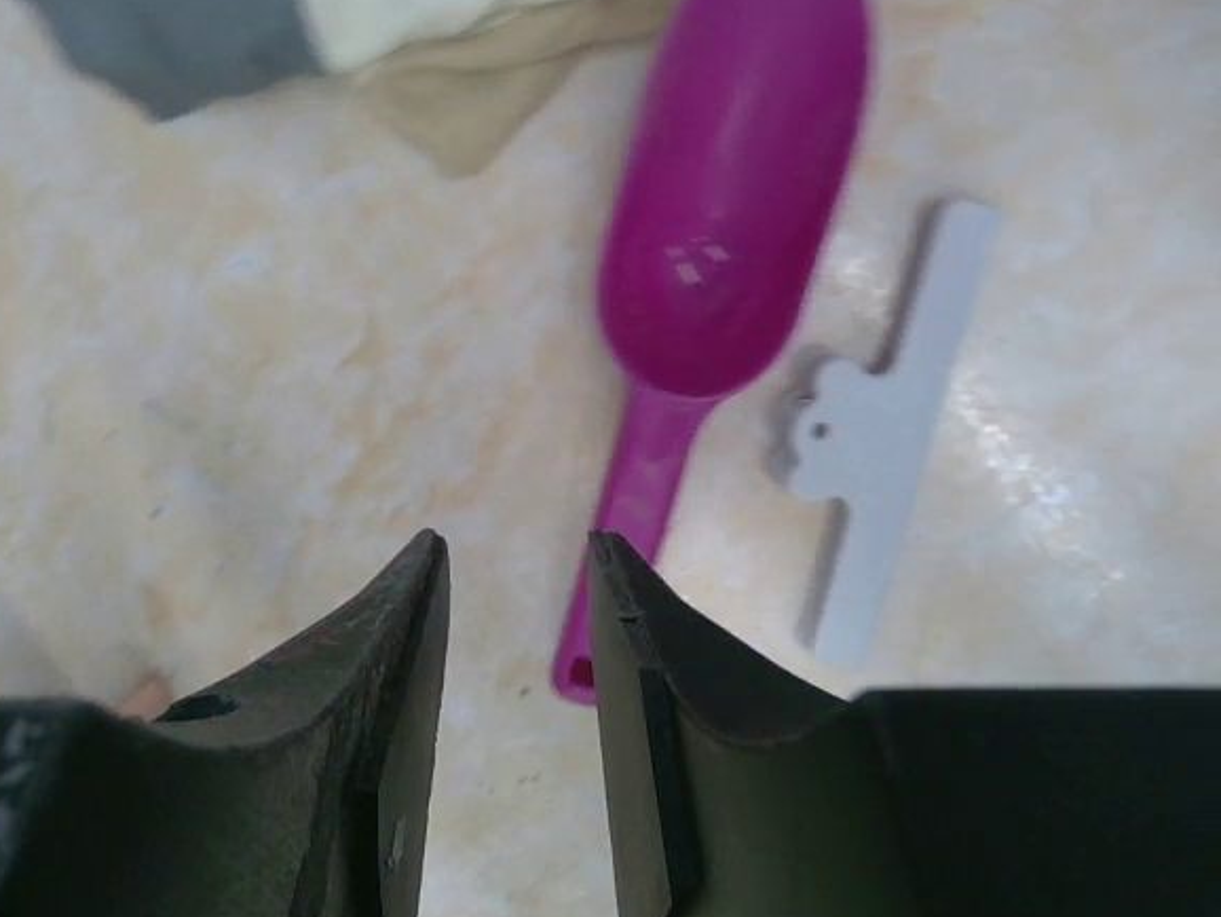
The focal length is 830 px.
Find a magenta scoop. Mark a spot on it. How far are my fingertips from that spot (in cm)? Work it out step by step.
Where the fingertips would meet: pixel (524, 544), depth: about 14.9 cm
Magenta scoop: pixel (753, 102), depth: about 21.2 cm
Ahead = object depth - fingertip depth = 21.2 - 14.9 = 6.3 cm
Right of the fingertips: about 5.7 cm
Down from the fingertips: about -10.5 cm
Straight-line distance = sqrt(ahead^2 + right^2 + down^2) = sqrt(6.3^2 + 5.7^2 + (-10.5)^2) = 13.5 cm
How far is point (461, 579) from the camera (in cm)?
29.7
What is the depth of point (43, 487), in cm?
33.1
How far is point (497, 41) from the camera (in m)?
0.242
